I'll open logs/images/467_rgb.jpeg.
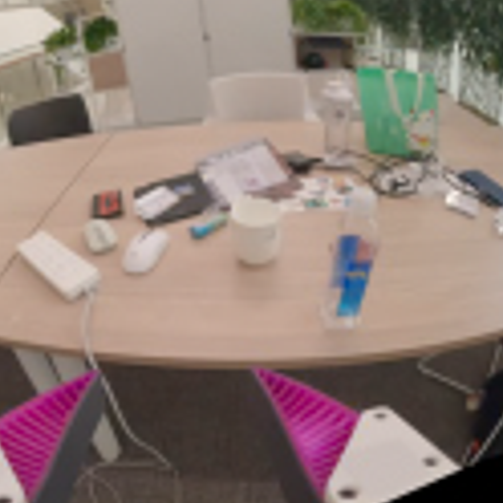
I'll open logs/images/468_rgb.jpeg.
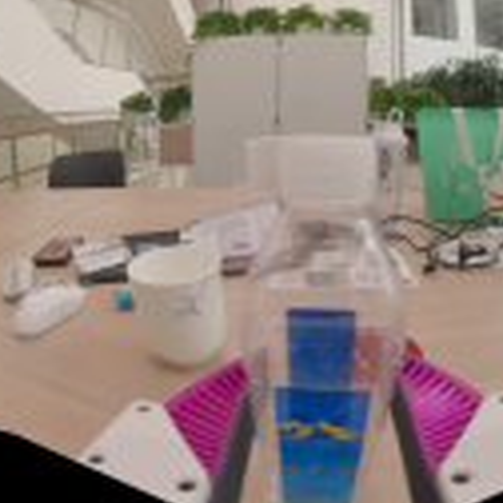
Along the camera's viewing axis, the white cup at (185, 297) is 10.9 inches out.
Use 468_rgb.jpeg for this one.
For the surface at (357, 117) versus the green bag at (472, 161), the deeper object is the surface at (357, 117).
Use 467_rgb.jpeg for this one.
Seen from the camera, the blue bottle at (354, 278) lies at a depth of 17.8 inches.
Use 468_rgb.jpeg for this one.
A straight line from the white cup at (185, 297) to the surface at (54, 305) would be 8.6 inches long.
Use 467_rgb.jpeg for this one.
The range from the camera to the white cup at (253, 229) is 22.4 inches.
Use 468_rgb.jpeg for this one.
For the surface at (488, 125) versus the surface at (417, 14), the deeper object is the surface at (417, 14).
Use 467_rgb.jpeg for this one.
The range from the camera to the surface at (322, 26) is 105.5 inches.
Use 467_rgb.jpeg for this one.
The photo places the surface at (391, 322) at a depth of 20.6 inches.
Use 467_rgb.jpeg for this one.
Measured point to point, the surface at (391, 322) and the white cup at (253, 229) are 10.6 inches apart.
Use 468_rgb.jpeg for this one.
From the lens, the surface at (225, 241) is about 23.3 inches away.
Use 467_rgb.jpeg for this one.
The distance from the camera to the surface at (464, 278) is 23.2 inches.
